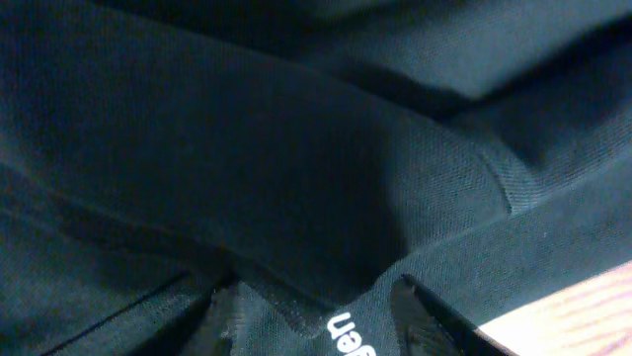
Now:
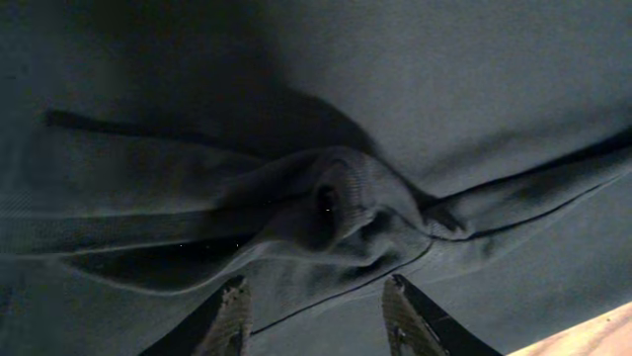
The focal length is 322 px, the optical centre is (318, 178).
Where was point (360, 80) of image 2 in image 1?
out of view
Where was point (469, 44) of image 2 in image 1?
out of view
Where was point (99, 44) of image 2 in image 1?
out of view
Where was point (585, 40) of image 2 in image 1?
out of view
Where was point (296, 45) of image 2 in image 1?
out of view
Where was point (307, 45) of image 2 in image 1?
out of view
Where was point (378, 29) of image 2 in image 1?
out of view
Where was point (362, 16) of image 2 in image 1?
out of view
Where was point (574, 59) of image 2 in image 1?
out of view
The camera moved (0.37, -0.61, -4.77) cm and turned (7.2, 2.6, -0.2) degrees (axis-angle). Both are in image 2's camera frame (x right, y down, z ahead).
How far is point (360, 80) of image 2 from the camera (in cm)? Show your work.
Match in image 1: out of view, so can't triangulate
Depth ≈ 15.0 cm
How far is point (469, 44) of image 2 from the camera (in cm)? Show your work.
Match in image 1: out of view, so can't triangulate
Depth ≈ 15.8 cm
